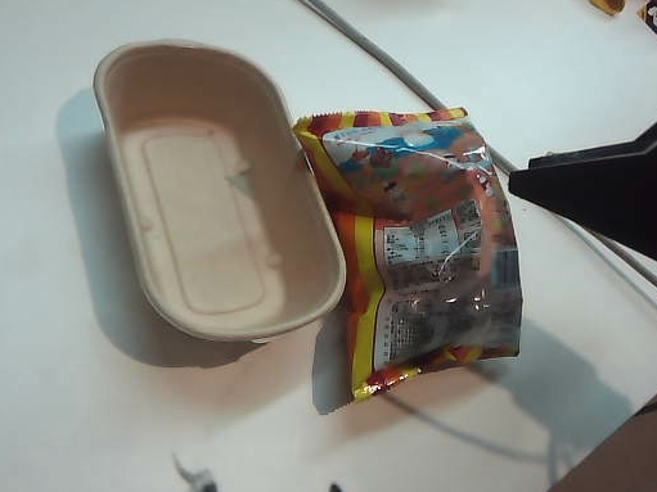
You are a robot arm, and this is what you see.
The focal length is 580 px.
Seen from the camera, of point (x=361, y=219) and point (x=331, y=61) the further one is point (x=331, y=61).
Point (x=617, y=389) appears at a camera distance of 44.8 cm.
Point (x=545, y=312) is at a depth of 45.4 cm.
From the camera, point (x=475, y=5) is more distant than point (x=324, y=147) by 28.4 cm.
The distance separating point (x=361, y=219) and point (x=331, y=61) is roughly 18.6 cm.
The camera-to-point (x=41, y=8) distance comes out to 38.9 cm.
